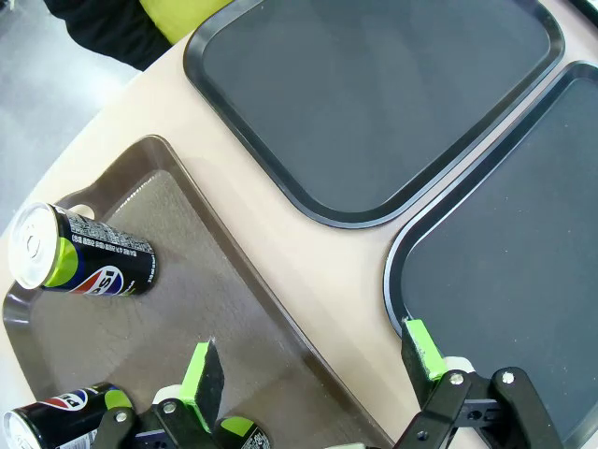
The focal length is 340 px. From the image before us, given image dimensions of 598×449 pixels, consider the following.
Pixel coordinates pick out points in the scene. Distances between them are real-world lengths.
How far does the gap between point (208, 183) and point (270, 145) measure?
2.31 inches

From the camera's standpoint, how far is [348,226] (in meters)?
0.24

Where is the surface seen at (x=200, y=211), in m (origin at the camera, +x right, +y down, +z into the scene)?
(-0.084, -0.024, 0.258)

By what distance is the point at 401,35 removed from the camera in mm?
257

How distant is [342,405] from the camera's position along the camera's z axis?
228 mm

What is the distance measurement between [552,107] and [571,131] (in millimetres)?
28

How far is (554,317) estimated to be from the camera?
0.714 feet

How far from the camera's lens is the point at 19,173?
102.0cm

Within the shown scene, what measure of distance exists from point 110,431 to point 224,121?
24.2 centimetres

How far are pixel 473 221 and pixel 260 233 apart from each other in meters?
0.16

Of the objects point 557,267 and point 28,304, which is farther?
point 28,304

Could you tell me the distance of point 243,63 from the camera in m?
0.27

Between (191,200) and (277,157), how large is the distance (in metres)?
0.08

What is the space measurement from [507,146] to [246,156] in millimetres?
216

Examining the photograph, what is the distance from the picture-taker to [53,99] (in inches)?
40.62

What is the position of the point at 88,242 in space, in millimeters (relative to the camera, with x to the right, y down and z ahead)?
(-128, 0, 170)

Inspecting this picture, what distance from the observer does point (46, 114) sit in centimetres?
102.9

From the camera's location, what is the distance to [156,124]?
0.28 metres

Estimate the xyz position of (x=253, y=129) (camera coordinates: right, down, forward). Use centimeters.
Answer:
(-4.2, -9.1, 26.1)
